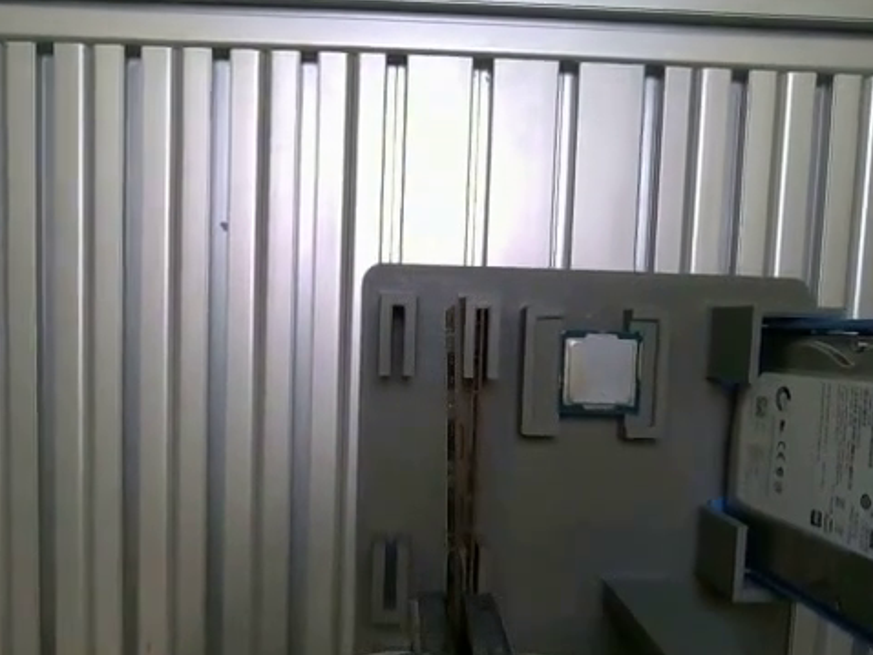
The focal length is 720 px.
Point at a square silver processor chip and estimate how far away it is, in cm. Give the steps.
Position in the image: (601, 360)
Edge pixels: (599, 332), (599, 411)
Span in pixels = 411 - 332 = 79 px
Actual span: about 3.5 cm
Distance = focal length * actual span / span in pixels = 720 * 3.5 / 79 = 31.9 cm
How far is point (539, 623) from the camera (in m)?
0.337
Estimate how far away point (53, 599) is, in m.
0.341
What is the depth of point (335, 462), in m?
0.336
